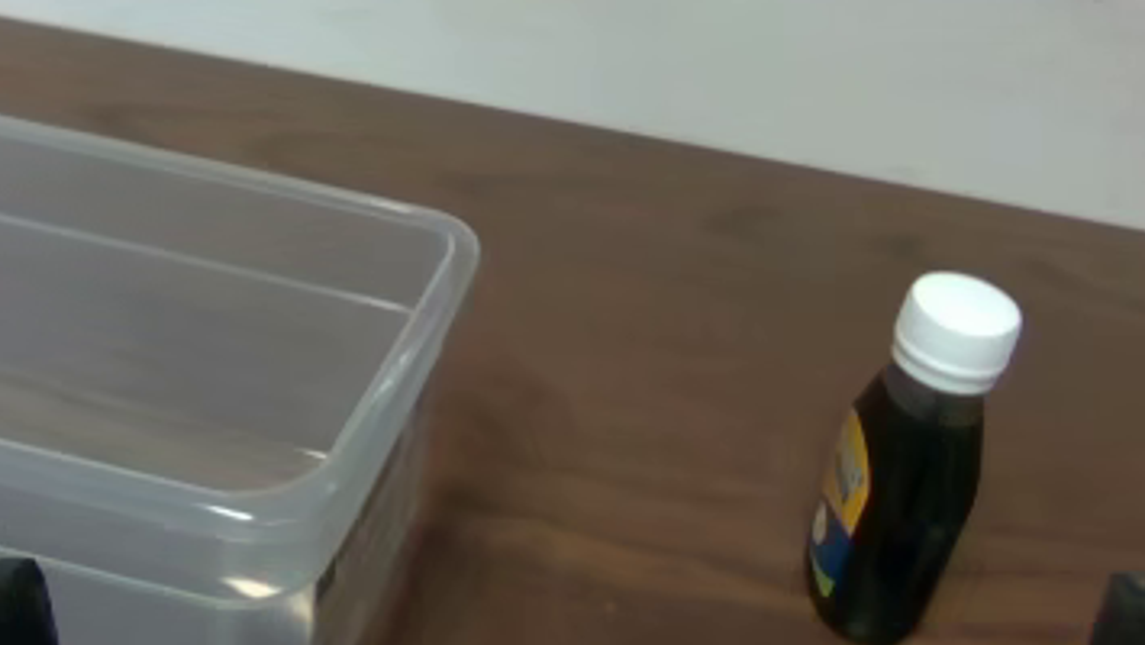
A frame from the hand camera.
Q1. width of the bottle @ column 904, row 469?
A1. roughly 4.0cm

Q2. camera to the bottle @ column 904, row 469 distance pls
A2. roughly 28.7cm

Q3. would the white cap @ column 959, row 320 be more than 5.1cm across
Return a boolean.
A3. false

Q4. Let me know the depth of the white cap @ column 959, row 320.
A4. roughly 27.0cm

